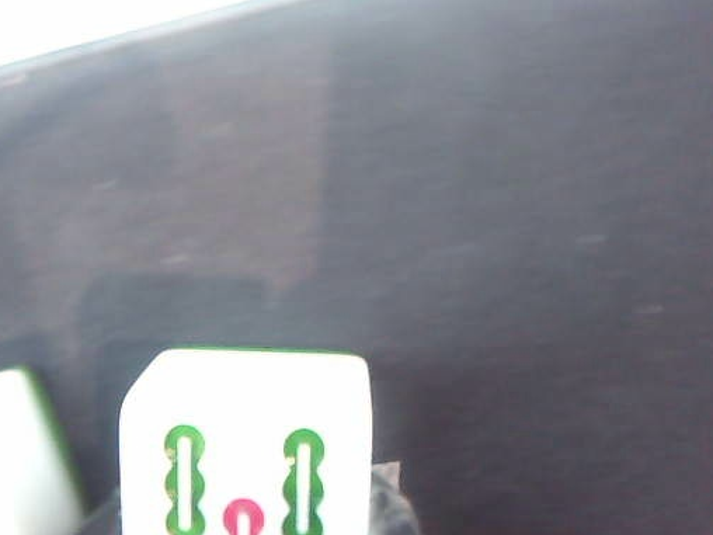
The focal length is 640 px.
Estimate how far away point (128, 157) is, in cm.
9.8
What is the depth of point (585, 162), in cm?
9.3
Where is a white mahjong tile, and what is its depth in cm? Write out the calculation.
Pixel: (244, 445)
Opposite edges: (121, 466), (369, 466)
Apparent span = 369 - 121 = 248 px
Real span: about 3.1 cm
Distance from the camera = focal length * real span / apparent span = 640 * 3.1 / 248 = 8.0 cm
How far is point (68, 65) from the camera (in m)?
0.097
